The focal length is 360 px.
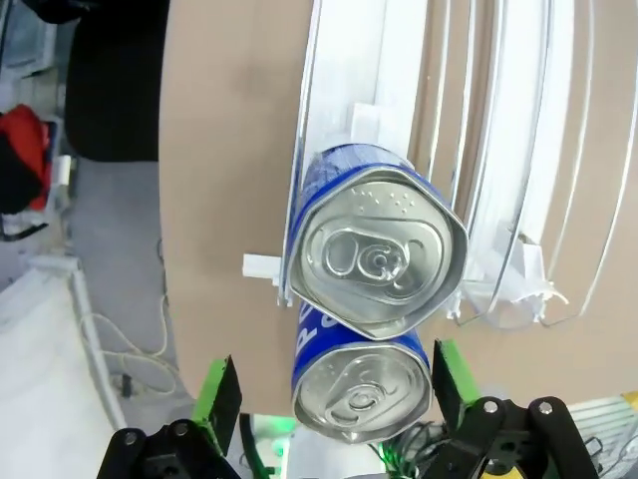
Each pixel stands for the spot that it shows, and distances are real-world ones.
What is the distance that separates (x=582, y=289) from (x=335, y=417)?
27.1cm

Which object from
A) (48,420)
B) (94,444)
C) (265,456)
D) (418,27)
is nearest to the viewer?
(418,27)

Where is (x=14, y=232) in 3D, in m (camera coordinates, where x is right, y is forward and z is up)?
(-1.263, 1.064, 0.106)

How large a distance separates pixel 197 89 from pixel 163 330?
1.340 metres

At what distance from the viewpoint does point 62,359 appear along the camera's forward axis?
119.7 cm

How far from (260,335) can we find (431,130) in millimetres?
199

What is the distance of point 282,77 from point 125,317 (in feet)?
4.696

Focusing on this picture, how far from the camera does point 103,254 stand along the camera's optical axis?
4.028ft

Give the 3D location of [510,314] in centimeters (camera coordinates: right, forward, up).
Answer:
(15.6, 27.6, -4.8)

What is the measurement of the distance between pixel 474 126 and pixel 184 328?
26.7cm

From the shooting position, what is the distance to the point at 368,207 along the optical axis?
9.5cm

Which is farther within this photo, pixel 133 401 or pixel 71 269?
pixel 133 401

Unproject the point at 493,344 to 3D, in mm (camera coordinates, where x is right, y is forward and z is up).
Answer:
(147, 287, -76)

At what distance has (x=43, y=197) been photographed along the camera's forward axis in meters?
0.957

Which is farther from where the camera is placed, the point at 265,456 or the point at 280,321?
the point at 265,456

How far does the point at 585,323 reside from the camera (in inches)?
11.15

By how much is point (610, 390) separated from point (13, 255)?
80.60 inches

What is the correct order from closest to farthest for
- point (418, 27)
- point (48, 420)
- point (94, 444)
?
point (418, 27) < point (48, 420) < point (94, 444)

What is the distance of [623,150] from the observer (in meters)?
0.219

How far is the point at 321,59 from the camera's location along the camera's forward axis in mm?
198

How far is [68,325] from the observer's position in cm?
124.2

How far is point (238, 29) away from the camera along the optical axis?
0.635 ft

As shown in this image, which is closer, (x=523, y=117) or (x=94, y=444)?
(x=523, y=117)
